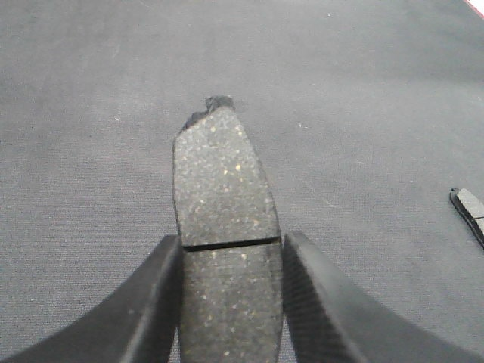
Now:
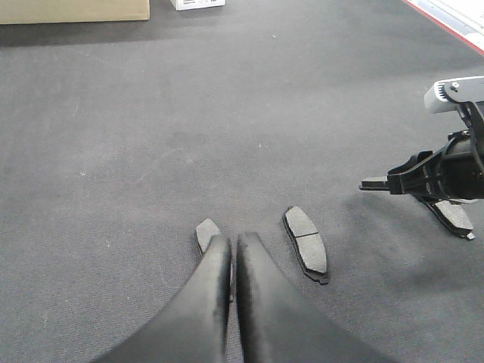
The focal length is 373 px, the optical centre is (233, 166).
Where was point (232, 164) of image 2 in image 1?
[269, 139]
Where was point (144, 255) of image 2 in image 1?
[169, 214]
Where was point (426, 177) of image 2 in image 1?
out of view
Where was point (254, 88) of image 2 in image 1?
[301, 65]
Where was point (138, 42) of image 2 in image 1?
out of view
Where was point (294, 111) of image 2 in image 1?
[340, 96]
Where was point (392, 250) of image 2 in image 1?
[424, 258]
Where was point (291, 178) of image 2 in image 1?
[328, 165]
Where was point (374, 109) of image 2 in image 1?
[424, 110]
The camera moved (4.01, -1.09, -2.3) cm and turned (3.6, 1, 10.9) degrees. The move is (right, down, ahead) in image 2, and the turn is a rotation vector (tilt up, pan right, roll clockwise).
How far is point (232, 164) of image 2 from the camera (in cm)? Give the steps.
Same point in image 1: (269, 139)
Lens distortion: small
With the camera's turn undone = (269, 139) rotated by (-3.6, -1, -10.9) degrees = (259, 157)
Parallax in x = 259 - 232 = 27 px
Pixels from centre = 259 - 233 = 26 px
Depth = (focal length * move right - pixels from centre * move ahead) / parallax = (373 * 4.01 - 26 * (-2.3)) / 27 = (1495.73 - (-59.8)) / 27 = 1555.53 / 27 = 57.6 cm
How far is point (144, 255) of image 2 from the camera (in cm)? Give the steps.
Same point in image 1: (169, 214)
Lens distortion: small
With the camera's turn undone = (169, 214) rotated by (-3.6, -1, -10.9) degrees = (174, 250)
Parallax in x = 174 - 144 = 30 px
Pixels from centre = 174 - 233 = -59 px
Depth = (focal length * move right - pixels from centre * move ahead) / parallax = (373 * 4.01 - (-59) * (-2.3)) / 30 = (1495.73 - 135.7) / 30 = 1360.03 / 30 = 45.3 cm
